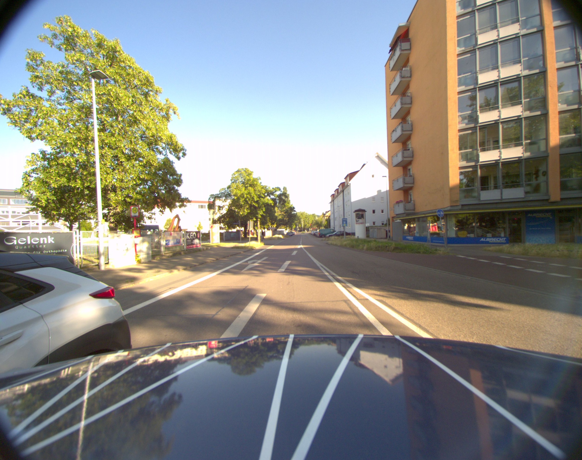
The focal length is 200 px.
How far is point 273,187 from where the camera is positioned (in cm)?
2574

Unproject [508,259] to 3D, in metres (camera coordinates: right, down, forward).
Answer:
(11.06, 1.38, 10.46)

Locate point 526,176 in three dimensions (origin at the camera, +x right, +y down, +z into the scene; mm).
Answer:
(17204, -4112, 14993)

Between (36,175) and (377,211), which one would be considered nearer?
(36,175)

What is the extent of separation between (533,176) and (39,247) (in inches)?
1086

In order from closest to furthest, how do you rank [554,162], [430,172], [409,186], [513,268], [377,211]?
[513,268] < [554,162] < [430,172] < [409,186] < [377,211]

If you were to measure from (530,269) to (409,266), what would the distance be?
4316 mm

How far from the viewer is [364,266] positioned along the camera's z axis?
32.5 feet

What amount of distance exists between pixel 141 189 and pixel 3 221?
90084 mm

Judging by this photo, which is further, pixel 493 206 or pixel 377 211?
pixel 377 211

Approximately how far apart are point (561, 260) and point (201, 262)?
722 inches

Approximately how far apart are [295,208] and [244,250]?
46.7m

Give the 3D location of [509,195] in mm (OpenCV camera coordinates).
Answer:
(14808, -2527, 13928)

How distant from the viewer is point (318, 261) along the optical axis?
11518 millimetres

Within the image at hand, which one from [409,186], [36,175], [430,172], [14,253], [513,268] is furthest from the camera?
[409,186]

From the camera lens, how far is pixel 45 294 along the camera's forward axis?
1506 mm

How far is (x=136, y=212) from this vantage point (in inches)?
428

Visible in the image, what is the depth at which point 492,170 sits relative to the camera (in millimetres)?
15373

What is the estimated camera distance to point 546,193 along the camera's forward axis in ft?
43.6

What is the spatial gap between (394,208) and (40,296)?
2606 cm

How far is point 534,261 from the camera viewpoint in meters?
9.58

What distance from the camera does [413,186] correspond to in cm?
2124

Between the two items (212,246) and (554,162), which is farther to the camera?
(212,246)
